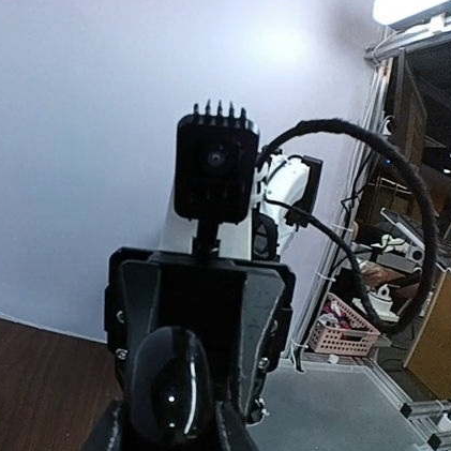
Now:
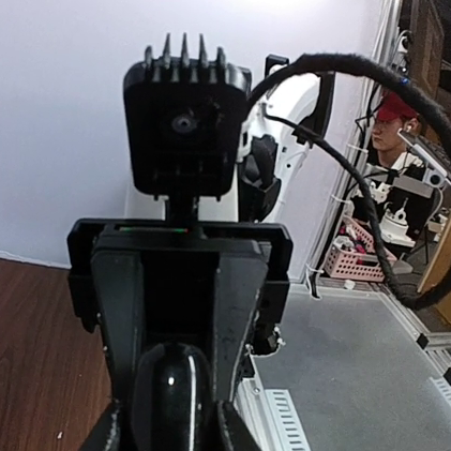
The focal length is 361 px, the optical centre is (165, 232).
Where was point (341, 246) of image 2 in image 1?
[325, 323]
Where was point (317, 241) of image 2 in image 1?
[302, 317]
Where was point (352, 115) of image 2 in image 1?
[339, 196]
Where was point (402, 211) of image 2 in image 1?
[385, 287]
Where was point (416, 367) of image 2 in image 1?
[399, 435]
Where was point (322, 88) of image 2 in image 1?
[311, 177]
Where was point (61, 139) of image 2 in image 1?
[62, 207]
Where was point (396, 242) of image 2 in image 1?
[381, 317]
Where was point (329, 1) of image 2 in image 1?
[320, 87]
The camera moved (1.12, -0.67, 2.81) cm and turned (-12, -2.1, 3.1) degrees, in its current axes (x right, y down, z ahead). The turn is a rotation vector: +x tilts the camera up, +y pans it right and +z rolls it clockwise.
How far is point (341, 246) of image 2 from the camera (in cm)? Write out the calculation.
Match in image 1: (325, 323)
Lens distortion: too large to triangulate
Depth ≈ 81.3 cm
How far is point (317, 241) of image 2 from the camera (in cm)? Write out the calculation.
Match in image 1: (302, 317)
Lens distortion: too large to triangulate
Depth ≈ 75.3 cm
